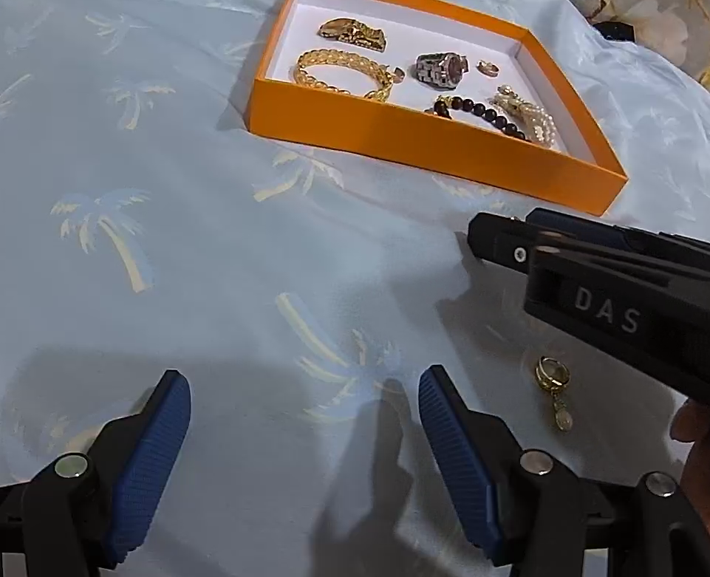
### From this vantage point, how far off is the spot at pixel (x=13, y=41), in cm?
~20.8 cm.

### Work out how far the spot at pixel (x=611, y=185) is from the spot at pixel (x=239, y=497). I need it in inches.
~9.2 in.

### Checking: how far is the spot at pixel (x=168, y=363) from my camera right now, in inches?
~5.0 in.

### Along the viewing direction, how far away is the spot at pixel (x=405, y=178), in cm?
~20.9 cm.

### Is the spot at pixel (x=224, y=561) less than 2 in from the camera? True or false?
False.

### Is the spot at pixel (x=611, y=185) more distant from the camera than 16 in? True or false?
False.

